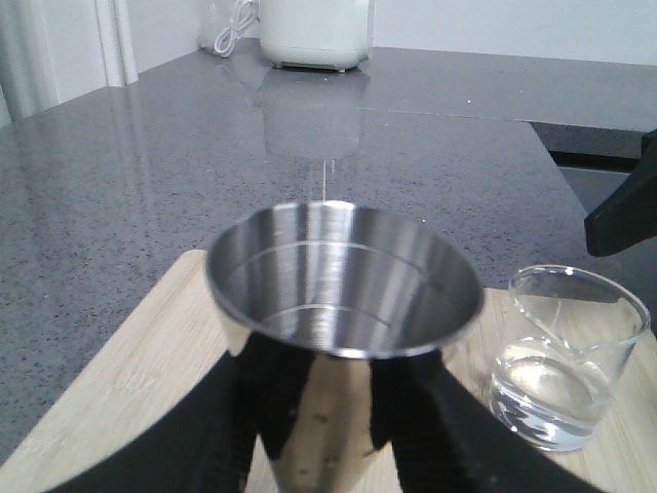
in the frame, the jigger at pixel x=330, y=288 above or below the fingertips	above
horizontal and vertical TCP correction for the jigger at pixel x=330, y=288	right 0.0 inches and up 0.7 inches
